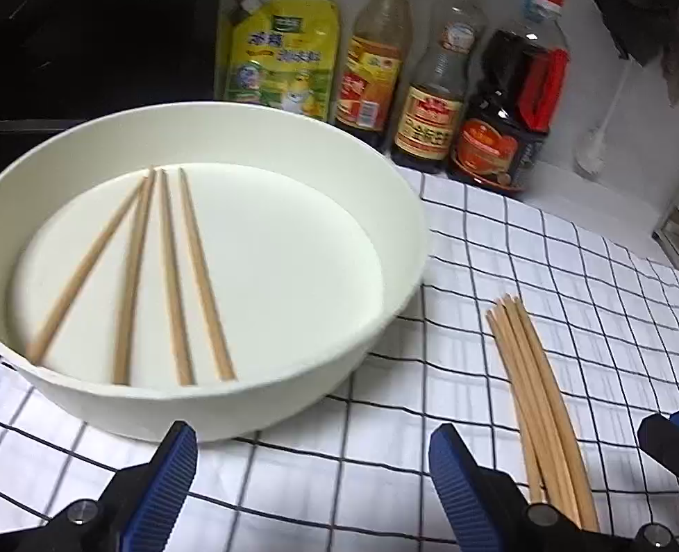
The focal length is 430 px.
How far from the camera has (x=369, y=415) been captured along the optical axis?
238mm

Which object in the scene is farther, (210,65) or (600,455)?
(210,65)

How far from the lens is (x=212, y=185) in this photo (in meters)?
0.345

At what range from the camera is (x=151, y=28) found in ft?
1.273

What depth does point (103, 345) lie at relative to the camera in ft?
0.690

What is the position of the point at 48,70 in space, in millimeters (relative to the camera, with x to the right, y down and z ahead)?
(-372, -284, 414)

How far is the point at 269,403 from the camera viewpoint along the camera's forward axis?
16.9 cm

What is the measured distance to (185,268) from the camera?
0.264m

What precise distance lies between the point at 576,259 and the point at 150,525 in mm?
455

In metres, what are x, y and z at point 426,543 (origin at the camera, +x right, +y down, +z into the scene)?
(0.047, 0.135, 0.184)

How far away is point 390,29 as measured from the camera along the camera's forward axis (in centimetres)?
39.7

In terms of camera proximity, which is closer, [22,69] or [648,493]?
[648,493]

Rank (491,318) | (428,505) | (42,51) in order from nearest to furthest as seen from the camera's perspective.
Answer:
(428,505)
(491,318)
(42,51)

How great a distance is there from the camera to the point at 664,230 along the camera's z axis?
53.8 cm

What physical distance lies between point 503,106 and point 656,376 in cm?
31.6

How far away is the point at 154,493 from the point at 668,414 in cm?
40.5

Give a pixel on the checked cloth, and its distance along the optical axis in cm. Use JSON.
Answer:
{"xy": [334, 541], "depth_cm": 17.7}

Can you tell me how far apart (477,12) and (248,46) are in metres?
0.265
